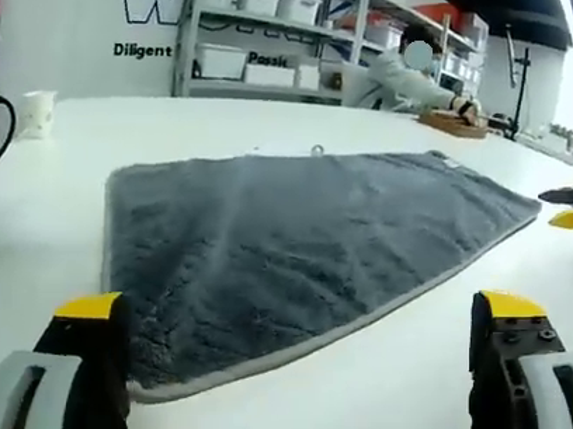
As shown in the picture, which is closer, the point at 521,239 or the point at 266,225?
the point at 266,225

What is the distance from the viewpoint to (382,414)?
0.14m

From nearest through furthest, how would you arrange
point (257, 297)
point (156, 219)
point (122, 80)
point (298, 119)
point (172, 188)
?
point (257, 297)
point (156, 219)
point (172, 188)
point (298, 119)
point (122, 80)

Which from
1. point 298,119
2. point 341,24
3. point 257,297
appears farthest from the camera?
point 341,24

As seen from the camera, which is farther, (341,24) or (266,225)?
(341,24)

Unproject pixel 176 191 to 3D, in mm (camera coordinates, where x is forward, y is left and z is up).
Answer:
(321, 125, 23)

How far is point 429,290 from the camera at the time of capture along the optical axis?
0.24 meters

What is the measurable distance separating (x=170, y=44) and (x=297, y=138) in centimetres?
224.8

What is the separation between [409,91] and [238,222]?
1475 millimetres

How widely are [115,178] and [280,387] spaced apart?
30.6 cm

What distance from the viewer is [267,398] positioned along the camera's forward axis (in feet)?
0.47

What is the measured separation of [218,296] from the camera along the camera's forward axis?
19.9 centimetres

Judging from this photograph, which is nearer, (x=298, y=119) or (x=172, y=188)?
(x=172, y=188)

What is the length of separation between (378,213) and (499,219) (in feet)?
0.72

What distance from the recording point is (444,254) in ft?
0.93

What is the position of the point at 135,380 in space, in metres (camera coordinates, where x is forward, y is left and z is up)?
(0.129, 0.081, -0.094)

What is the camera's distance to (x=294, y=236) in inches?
11.15

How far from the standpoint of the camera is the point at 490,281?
0.25 meters

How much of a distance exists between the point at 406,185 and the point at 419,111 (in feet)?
4.27

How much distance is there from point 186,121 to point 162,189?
0.39 m

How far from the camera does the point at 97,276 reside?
7.63 inches

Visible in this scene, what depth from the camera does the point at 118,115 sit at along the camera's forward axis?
24.52 inches

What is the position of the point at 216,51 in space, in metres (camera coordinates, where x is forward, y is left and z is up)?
(2.043, 0.567, 1.269)
